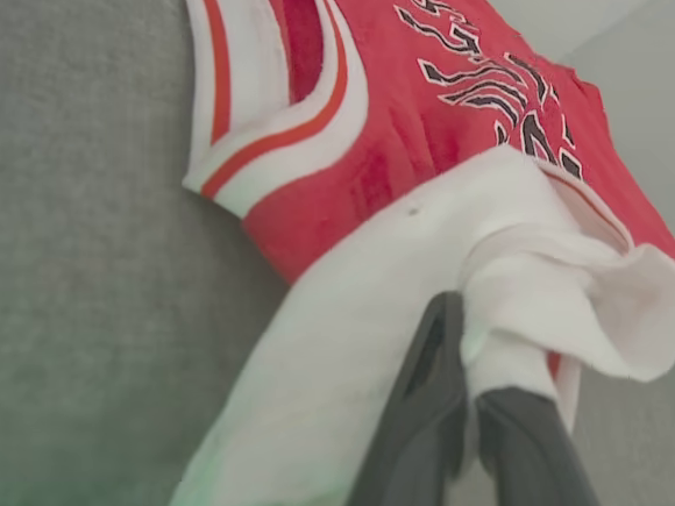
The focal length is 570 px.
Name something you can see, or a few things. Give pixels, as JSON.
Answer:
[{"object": "garment", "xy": [433, 115]}]

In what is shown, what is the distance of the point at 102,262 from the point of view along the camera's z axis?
0.431 feet

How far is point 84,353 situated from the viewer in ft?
0.40

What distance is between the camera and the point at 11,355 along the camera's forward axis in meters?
0.12

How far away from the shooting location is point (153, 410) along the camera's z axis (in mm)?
125

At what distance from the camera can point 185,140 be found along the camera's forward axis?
15.7 cm

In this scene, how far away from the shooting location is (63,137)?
0.14 m

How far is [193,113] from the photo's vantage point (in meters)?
0.16

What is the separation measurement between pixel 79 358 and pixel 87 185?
0.123 feet

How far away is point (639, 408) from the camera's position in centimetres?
27.6

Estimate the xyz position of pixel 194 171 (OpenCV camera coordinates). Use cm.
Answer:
(-3.4, -2.1, 15.3)

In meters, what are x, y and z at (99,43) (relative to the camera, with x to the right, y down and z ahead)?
(-0.057, -0.052, 0.154)

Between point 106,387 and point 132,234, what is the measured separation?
0.109ft
